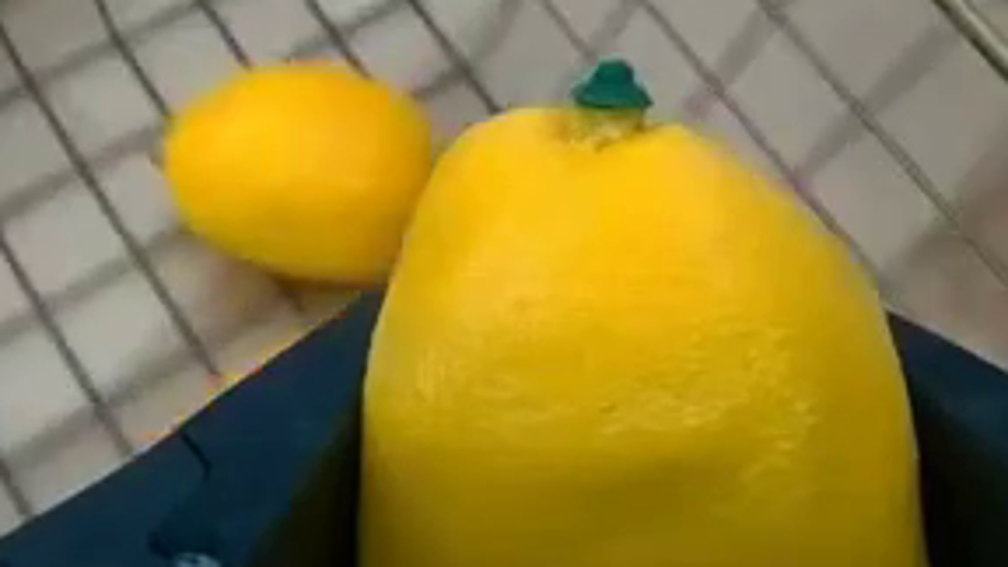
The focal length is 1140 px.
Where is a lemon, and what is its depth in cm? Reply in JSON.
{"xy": [642, 554], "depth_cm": 7.2}
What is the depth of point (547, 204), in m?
0.08
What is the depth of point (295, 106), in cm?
26.0
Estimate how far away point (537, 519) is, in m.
0.07
